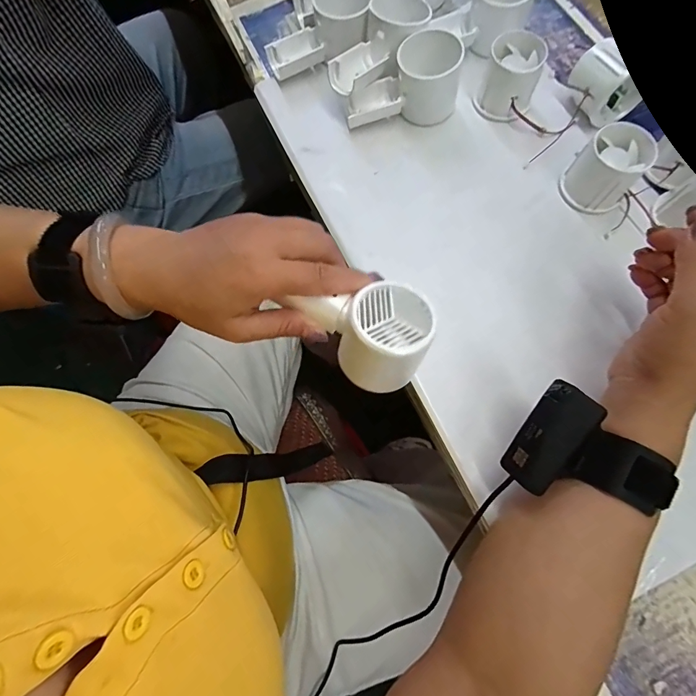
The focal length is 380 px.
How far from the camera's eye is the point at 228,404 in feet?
1.70

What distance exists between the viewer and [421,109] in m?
0.38

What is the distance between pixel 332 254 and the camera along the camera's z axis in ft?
0.81

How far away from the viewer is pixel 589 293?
0.34 meters

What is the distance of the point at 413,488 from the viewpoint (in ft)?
1.50

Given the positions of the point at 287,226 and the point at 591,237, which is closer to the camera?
the point at 287,226

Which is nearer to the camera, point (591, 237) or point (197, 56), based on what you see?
point (591, 237)

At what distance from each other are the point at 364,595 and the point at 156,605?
0.24 metres

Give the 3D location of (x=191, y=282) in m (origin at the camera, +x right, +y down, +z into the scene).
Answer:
(-0.092, -0.039, 0.225)

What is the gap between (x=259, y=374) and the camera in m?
0.52

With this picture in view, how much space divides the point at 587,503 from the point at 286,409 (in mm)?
402

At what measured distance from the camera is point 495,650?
0.728 ft

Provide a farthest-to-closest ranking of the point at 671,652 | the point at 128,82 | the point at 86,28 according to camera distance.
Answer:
the point at 128,82 > the point at 86,28 > the point at 671,652

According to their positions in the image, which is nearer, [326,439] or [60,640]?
[60,640]

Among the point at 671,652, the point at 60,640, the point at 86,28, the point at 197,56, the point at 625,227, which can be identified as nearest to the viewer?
the point at 60,640

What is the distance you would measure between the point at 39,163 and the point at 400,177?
45.2cm

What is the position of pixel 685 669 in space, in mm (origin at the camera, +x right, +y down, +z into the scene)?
(228, 216, 257)

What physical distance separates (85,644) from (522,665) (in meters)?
0.22

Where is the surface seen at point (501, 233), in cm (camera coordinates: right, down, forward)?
(14.4, -10.8, 35.9)

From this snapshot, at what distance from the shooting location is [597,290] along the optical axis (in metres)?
0.34

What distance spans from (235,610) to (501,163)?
42.0 centimetres

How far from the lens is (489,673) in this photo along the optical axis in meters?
0.22

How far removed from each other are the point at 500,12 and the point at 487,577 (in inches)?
19.88
